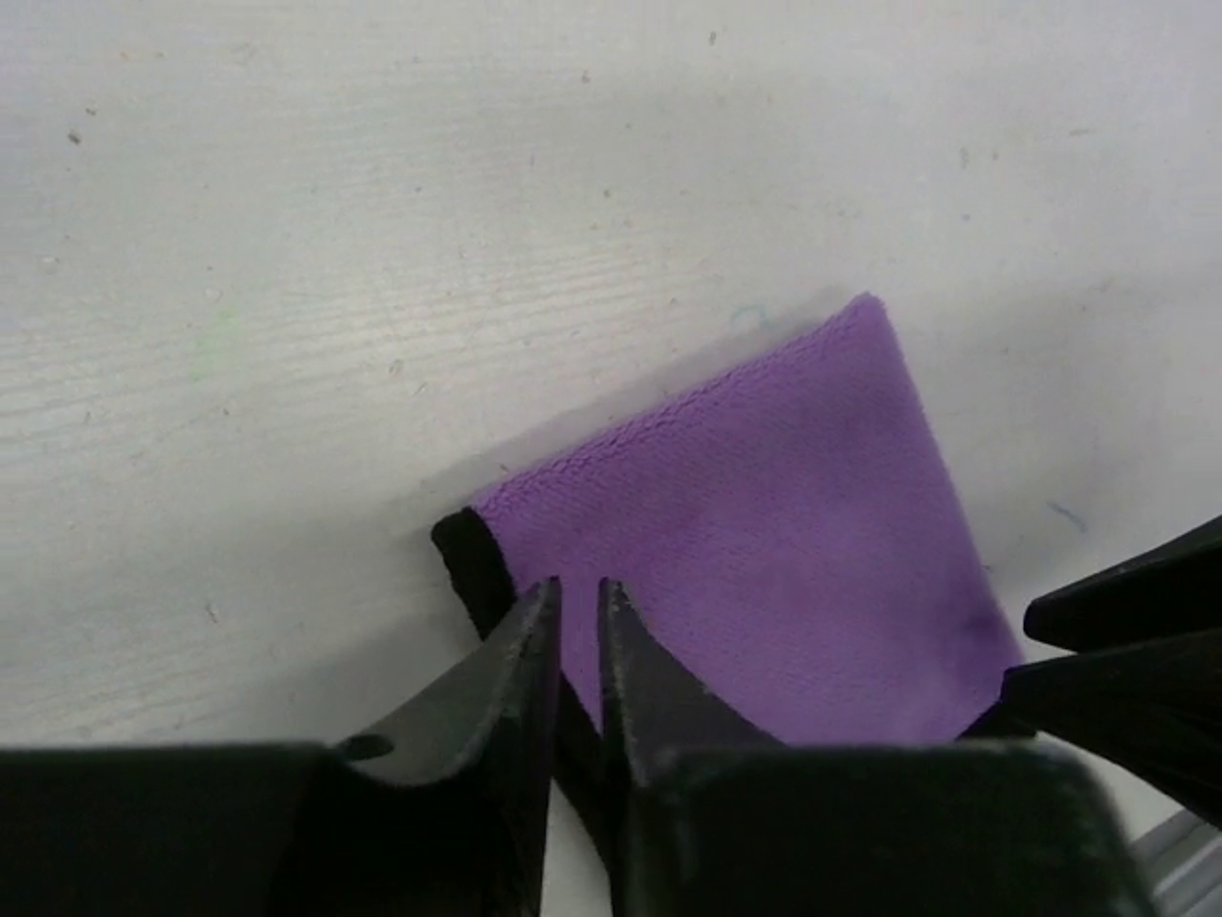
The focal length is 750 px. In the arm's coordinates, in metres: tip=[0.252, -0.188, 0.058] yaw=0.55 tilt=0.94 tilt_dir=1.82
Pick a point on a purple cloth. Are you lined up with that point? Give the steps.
Purple cloth: pixel (774, 514)
Going straight down, the gripper lands at: (537, 572)
Gap right in the image ≈ 0.068 m
Gap up in the image ≈ 0.013 m
Image right, in the arm's axes = (cos(yaw), sin(yaw)) = (cos(0.55), sin(0.55)) = (0.853, 0.523)
Image up, in the arm's axes = (-sin(yaw), cos(yaw)) = (-0.523, 0.853)
Move = gap right × image right + gap up × image up = 0.068 × (0.853, 0.523) + 0.013 × (-0.523, 0.853) = (0.051, 0.047) m
Goal = tip + move = (0.252, -0.188) + (0.051, 0.047) = (0.303, -0.141) m
Length of the move = √(0.051² + 0.047²) = 0.069 m
Lined up (within 0.02 m)? 0.069 ≥ 0.02, so no
